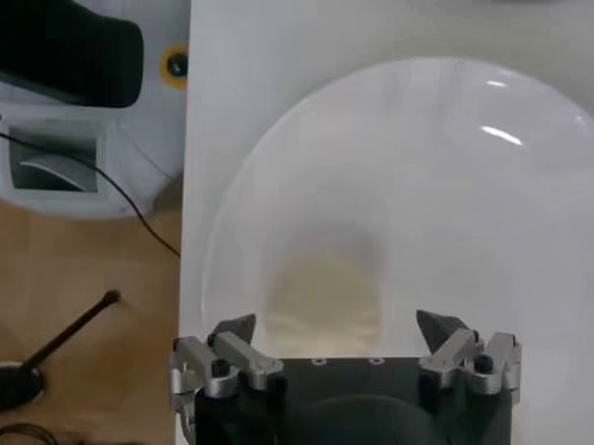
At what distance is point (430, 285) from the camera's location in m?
0.277

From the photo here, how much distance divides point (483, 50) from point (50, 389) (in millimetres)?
1214

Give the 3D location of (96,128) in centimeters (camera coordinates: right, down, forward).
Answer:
(-39.2, -18.3, 80.4)

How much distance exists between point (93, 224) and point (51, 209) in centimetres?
19.9

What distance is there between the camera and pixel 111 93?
30.65 inches

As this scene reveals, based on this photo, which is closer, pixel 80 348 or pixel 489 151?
pixel 489 151

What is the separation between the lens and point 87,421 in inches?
40.85

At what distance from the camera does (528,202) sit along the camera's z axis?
0.271 m

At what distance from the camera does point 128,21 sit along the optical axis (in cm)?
79.9

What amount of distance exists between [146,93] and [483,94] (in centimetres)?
70.8

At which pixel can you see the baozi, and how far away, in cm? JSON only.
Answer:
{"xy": [319, 296], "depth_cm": 27.4}

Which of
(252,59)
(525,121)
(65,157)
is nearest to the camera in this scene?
(525,121)

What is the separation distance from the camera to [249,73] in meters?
0.291

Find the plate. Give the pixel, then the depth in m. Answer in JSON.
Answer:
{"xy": [511, 206], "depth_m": 0.273}

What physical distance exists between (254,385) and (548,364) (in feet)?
0.769

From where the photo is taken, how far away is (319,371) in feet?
0.513

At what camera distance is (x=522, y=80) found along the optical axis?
10.02 inches

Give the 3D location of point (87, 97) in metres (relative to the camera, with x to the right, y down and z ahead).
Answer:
(-0.386, -0.231, 0.761)

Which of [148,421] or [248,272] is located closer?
[248,272]
